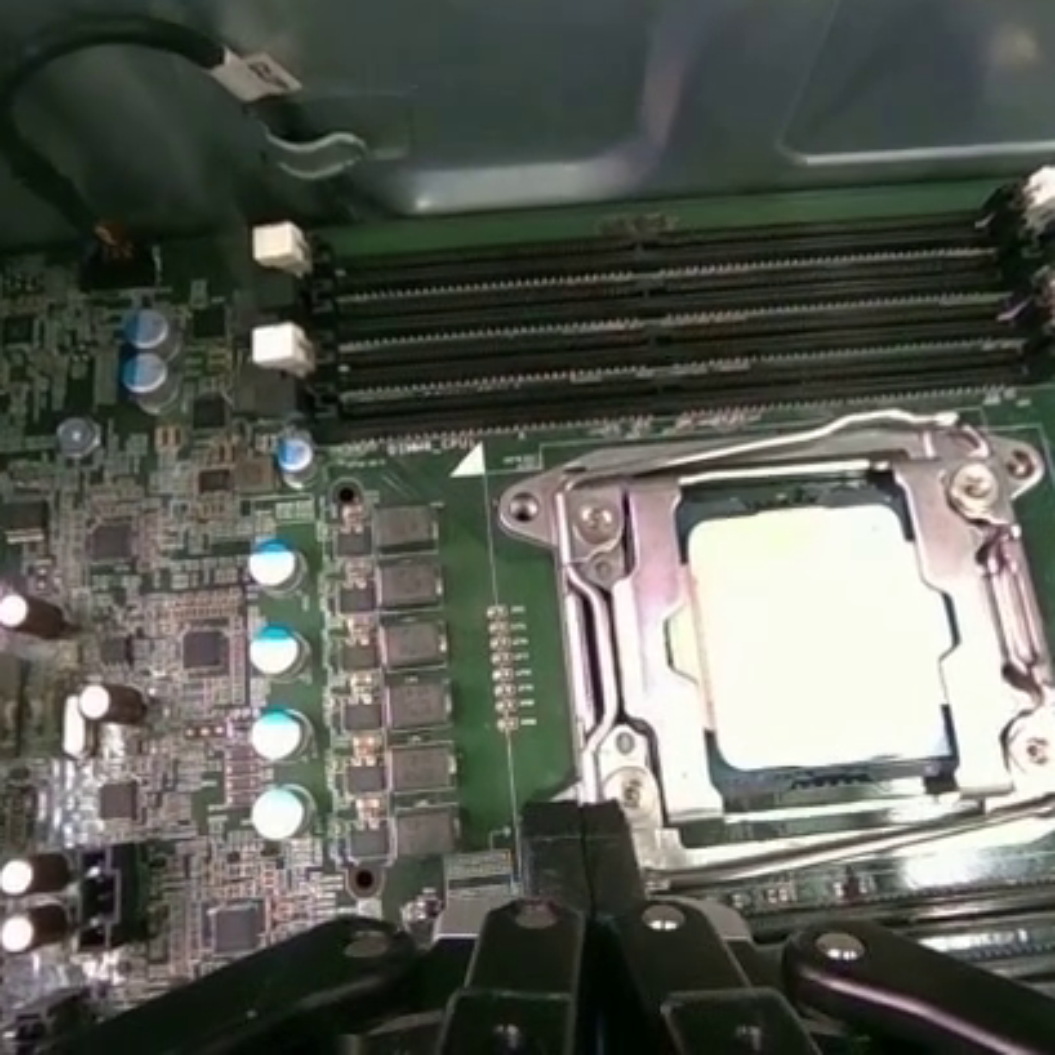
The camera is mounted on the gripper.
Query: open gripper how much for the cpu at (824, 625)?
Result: Just about 1.9 inches.
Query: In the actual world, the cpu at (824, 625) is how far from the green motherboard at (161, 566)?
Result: That's roughly 4.6 inches.
